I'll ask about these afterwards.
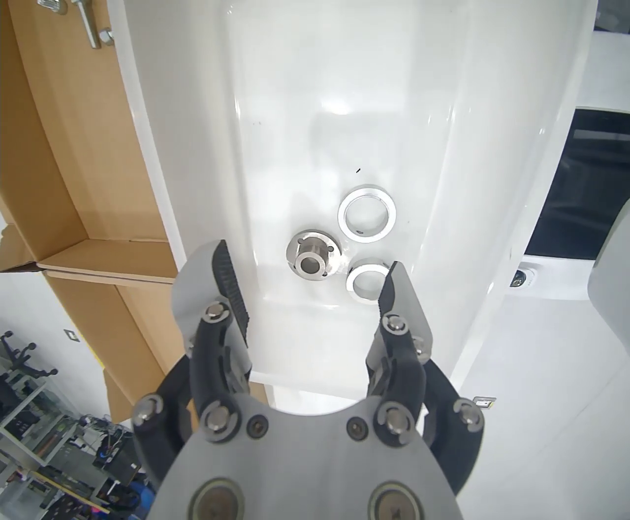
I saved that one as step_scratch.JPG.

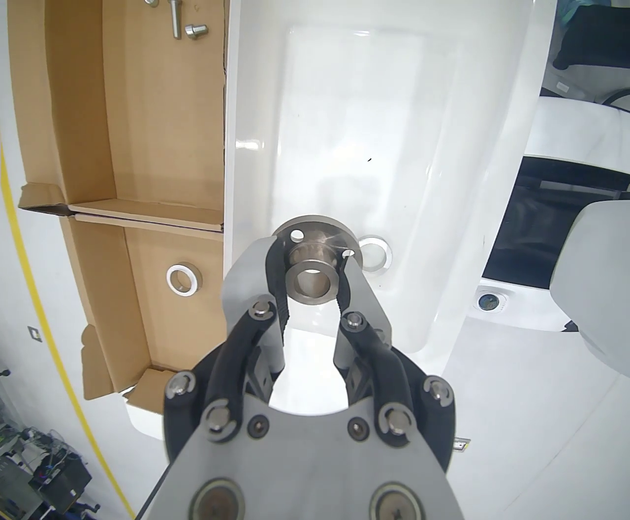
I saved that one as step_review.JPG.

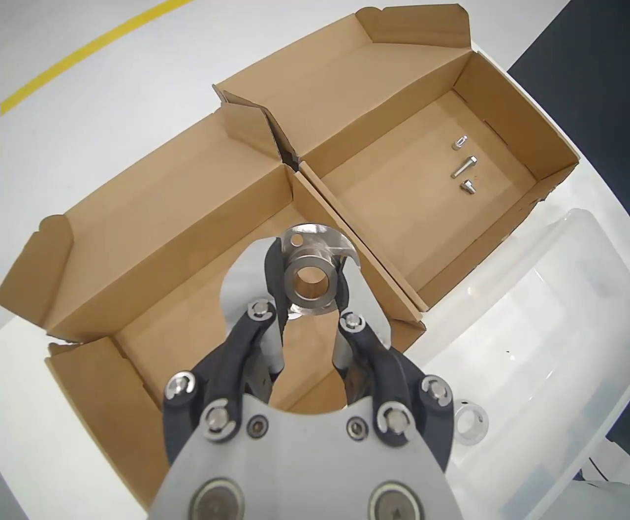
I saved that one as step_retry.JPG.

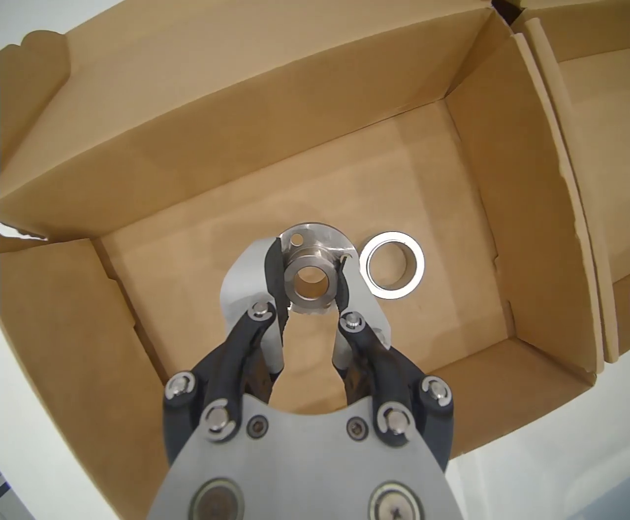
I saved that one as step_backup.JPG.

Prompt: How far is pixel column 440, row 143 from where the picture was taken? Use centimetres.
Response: around 17.5 cm

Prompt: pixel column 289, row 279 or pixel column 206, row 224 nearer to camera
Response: pixel column 289, row 279

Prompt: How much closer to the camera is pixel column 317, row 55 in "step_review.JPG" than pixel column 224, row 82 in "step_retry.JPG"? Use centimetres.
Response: 15.3 cm

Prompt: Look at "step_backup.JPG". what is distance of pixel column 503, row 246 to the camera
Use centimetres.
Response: around 17.2 cm

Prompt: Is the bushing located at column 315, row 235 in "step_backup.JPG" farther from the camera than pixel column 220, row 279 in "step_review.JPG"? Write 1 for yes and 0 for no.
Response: 0

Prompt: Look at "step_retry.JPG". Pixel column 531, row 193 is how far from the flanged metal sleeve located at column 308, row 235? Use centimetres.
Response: around 38.7 cm

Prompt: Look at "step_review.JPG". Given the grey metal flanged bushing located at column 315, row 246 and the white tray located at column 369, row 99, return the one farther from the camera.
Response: the white tray

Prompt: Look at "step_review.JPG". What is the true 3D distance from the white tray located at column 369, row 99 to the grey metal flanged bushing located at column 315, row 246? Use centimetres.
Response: around 20.4 cm

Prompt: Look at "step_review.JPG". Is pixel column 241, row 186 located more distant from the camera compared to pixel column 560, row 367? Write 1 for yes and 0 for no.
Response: 0

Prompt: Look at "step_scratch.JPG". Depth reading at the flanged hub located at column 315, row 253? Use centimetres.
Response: around 21.8 cm

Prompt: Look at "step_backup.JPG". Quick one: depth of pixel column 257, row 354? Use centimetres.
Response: around 8.4 cm

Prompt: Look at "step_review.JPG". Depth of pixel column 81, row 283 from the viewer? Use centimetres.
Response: around 31.3 cm

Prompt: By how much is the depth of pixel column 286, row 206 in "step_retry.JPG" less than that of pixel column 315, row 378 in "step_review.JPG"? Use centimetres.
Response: 5.4 cm

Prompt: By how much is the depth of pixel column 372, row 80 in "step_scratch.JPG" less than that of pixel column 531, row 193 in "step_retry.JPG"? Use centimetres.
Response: 15.6 cm

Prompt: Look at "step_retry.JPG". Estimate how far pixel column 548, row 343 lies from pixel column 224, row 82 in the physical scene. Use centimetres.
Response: around 64.1 cm

